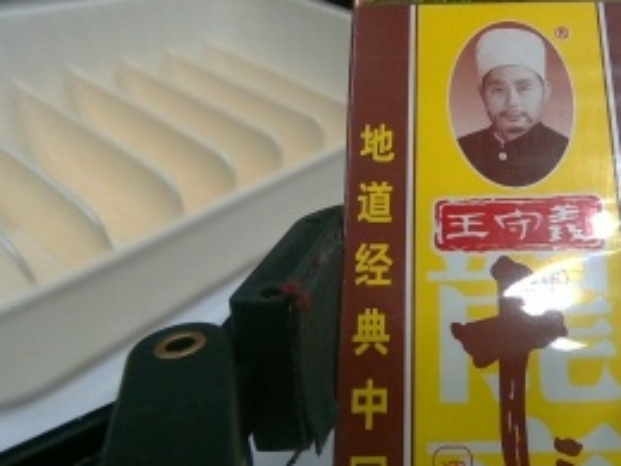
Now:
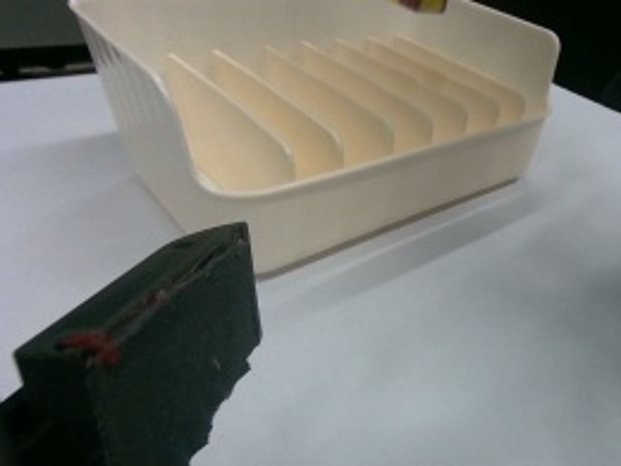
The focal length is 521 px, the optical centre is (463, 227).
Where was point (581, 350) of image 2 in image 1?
hidden
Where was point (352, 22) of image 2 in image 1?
[140, 35]
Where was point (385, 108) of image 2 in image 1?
[177, 152]
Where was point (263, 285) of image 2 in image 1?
[35, 409]
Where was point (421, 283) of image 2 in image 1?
hidden
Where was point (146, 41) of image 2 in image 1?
out of view
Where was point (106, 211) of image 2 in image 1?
out of view
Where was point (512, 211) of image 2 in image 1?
hidden
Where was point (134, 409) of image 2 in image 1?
on the gripper
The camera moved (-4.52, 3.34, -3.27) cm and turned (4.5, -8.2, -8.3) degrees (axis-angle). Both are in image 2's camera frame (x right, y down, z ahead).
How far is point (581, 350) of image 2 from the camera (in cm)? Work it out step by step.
Same point in image 1: hidden, so can't triangulate
Estimated depth ≈ 23.2 cm
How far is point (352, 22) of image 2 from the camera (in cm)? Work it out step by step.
Same point in image 1: (140, 35)
Lens distortion: small
Corrected for the turn = (140, 35) rotated by (-4.5, 8.2, 8.3) degrees = (267, 57)
Parallax in x = 267 - 352 = -85 px
Pixels from centre = 267 - 463 = -196 px
Depth = (focal length · move right - pixels from centre · move ahead) / parallax = (521 · (-4.52) - (-196) · (-3.27)) / (-85) = (-2354.92 - 640.92) / (-85) = -2995.84 / (-85) = 35.2 cm
